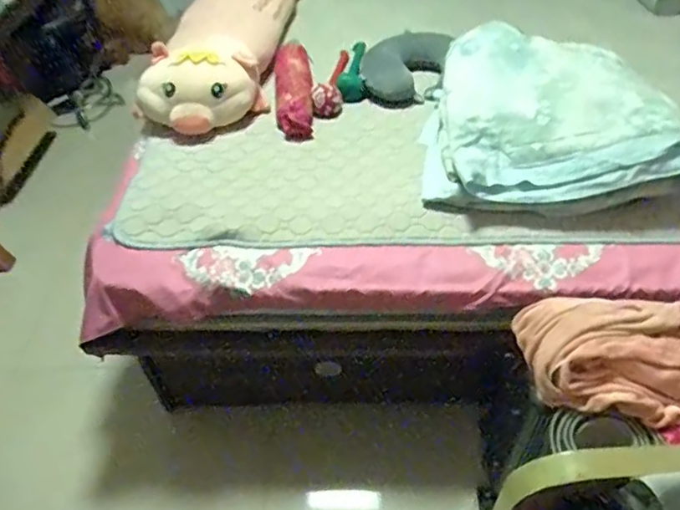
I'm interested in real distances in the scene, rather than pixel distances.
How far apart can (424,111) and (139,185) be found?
730mm

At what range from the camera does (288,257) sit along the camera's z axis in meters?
1.207

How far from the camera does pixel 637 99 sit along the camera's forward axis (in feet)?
3.784

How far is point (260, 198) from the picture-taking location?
1.310 m

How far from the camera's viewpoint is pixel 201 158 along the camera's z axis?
1.407 meters

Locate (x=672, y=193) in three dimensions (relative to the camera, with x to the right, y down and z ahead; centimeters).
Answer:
(66.9, -12.4, 111.6)

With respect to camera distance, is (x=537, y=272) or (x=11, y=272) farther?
(x=11, y=272)

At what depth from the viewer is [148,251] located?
1.248 meters

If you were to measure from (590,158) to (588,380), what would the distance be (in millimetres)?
498

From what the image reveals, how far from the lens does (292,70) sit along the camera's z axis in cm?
153.8

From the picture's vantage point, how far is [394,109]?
1.472 metres

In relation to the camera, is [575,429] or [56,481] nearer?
[575,429]

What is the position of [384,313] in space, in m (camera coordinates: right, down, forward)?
(0.096, 0.127, 1.219)

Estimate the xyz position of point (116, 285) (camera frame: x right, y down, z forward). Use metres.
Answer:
(-0.480, 0.066, 1.236)

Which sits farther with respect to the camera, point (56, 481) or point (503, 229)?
point (56, 481)

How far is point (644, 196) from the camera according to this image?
3.703 feet

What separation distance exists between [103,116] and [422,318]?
6.320 ft

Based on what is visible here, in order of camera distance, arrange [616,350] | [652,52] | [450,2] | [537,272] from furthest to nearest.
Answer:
[450,2] > [652,52] > [537,272] > [616,350]

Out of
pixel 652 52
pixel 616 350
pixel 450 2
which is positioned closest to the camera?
pixel 616 350

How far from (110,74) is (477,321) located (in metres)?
2.038

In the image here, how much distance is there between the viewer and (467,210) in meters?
1.196

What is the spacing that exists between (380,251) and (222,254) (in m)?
0.340

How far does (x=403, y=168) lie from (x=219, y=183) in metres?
0.443
